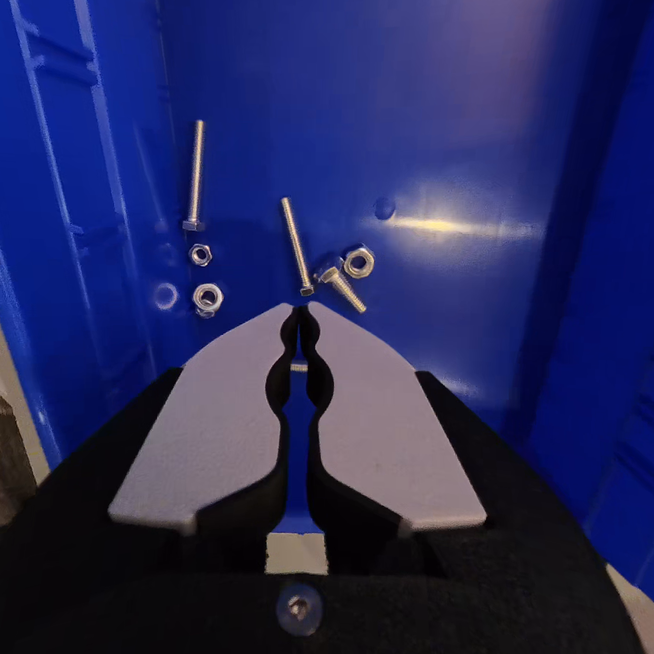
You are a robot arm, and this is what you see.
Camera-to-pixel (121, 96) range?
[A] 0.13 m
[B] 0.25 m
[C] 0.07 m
[A] 0.13 m
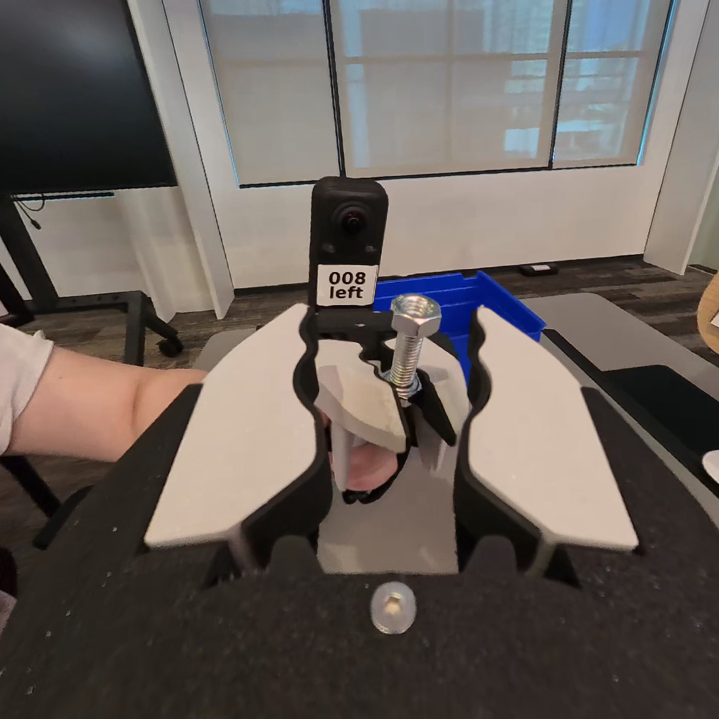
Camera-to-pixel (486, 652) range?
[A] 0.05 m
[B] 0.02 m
[A] 0.05 m
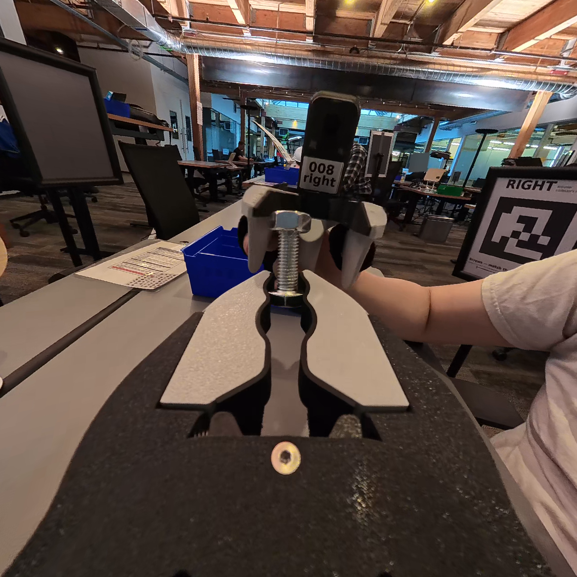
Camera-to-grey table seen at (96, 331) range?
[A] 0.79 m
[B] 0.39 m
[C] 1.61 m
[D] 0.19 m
[B] 0.39 m
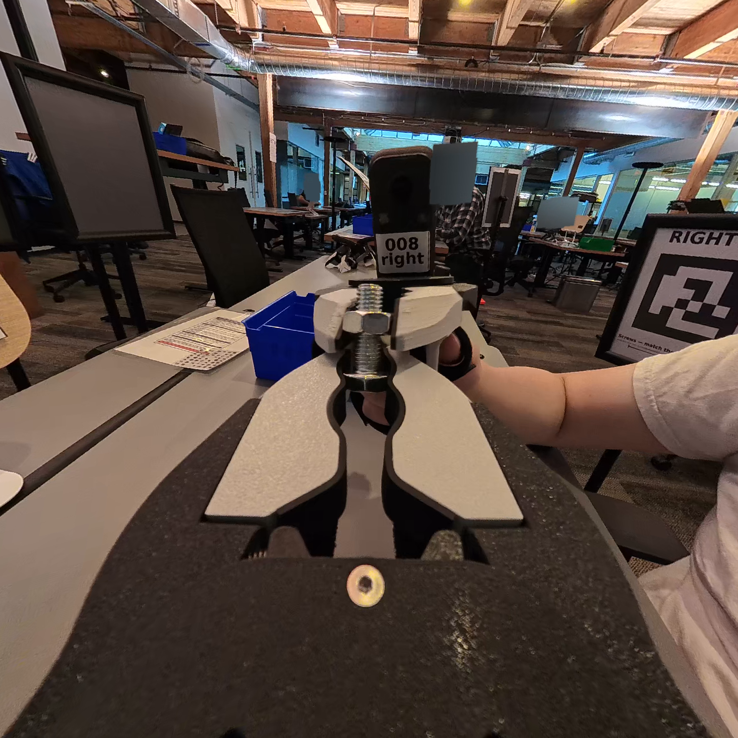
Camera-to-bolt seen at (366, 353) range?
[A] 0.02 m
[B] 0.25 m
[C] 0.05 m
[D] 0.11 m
[D] 0.11 m
